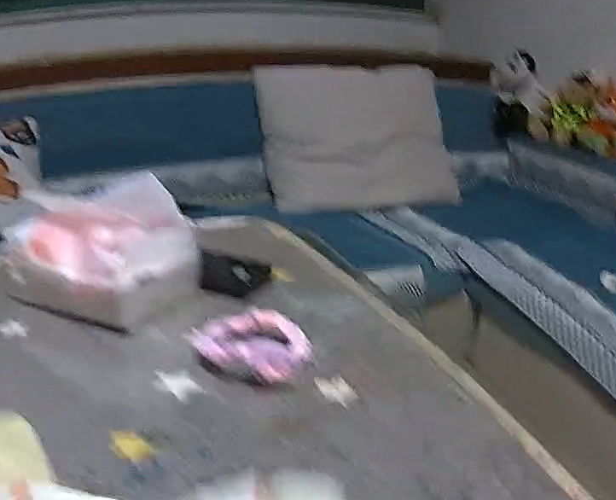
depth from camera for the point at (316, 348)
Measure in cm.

39.0 cm

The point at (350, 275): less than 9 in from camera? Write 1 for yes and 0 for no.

0

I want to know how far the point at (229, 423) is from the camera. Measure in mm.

311 mm

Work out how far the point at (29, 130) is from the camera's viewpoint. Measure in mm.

1638 mm

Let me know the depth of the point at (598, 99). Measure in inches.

76.7 in

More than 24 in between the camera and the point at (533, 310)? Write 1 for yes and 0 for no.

1

